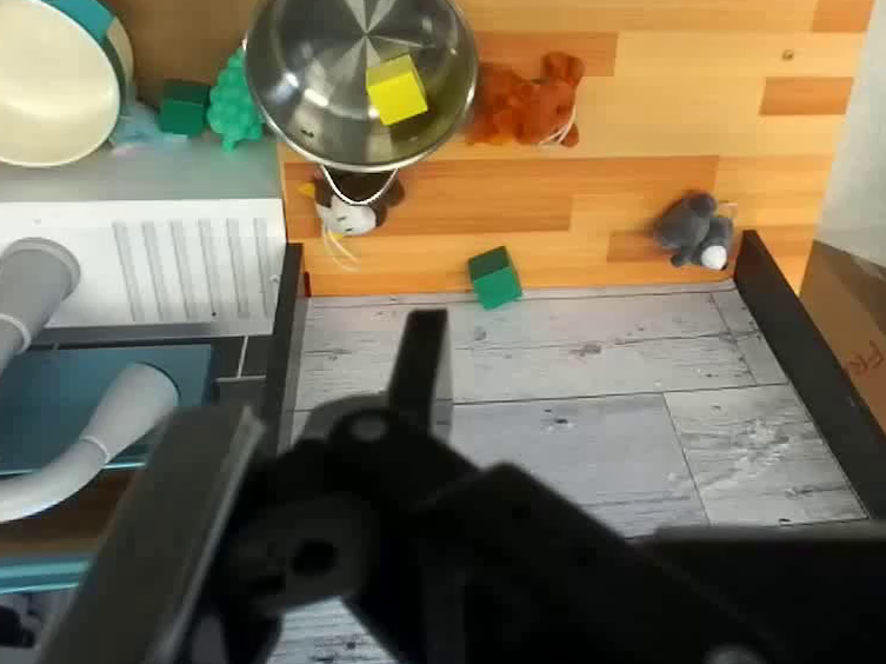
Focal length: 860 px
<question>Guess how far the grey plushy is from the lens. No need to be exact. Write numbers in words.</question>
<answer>sixty-three centimetres</answer>
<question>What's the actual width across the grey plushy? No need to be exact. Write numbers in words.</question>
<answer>five centimetres</answer>
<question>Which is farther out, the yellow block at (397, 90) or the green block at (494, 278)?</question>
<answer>the green block</answer>
